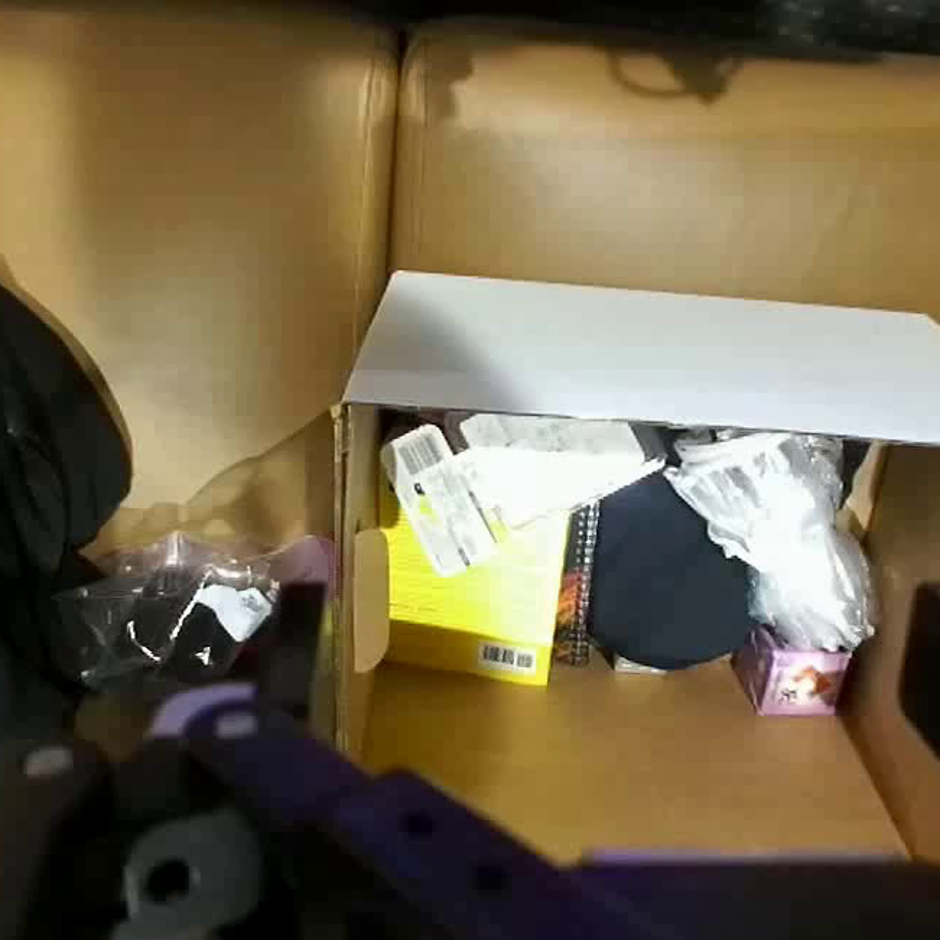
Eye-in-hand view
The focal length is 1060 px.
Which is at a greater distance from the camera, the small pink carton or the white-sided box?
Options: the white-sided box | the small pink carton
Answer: the small pink carton
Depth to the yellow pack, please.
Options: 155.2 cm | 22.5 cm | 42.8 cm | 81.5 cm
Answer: 81.5 cm
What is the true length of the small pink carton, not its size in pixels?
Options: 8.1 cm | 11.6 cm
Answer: 8.1 cm
